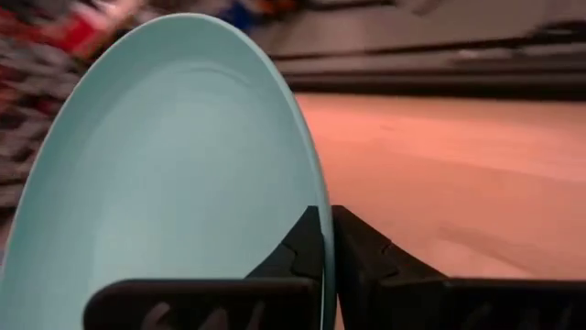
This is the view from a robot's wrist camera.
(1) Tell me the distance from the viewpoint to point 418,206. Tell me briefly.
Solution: About 21.8 centimeters.
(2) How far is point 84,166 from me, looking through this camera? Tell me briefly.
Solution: That's 19.0 centimeters.
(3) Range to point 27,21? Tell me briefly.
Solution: Point 27,21 sits about 166.0 centimeters away.
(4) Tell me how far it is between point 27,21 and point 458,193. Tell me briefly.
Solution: Somewhere around 233.5 centimeters.
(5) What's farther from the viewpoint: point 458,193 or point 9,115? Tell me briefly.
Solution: I think point 9,115.
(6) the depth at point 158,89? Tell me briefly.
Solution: 17.1 centimeters or so.
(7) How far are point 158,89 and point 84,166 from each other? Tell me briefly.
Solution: Approximately 7.6 centimeters.
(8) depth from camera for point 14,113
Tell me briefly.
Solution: 169.1 centimeters or so.
